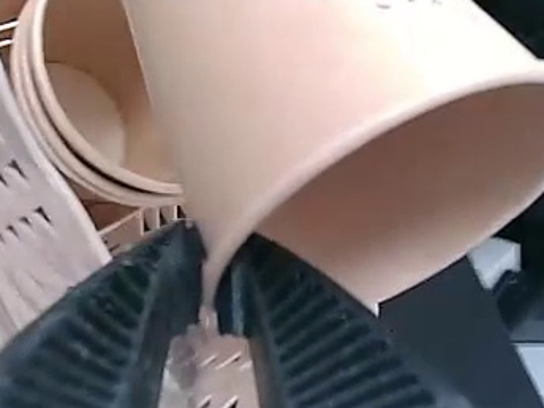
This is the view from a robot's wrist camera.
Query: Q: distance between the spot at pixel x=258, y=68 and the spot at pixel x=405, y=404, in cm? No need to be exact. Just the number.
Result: 6
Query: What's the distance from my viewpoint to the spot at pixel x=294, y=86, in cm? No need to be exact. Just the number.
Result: 12
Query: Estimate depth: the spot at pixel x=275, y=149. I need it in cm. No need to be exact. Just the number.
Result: 11
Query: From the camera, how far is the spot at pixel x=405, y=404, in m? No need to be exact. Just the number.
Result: 0.09
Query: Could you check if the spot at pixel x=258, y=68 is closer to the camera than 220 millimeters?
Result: Yes.
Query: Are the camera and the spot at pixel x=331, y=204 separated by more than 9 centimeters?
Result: Yes.
